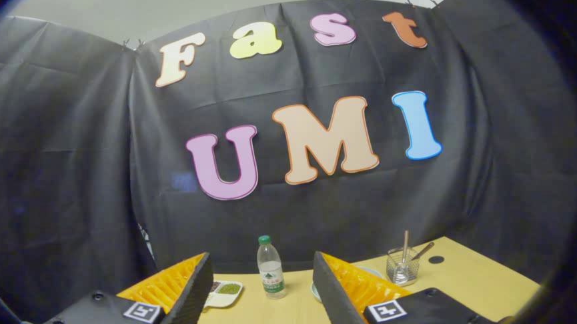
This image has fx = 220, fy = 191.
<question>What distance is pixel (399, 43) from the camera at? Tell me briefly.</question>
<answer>That's 79.0 cm.</answer>
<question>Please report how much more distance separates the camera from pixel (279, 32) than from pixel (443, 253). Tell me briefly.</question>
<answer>Pixel (279, 32) sits 25.6 cm further back.</answer>
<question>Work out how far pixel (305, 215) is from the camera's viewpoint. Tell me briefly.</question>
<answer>82.9 cm from the camera.</answer>
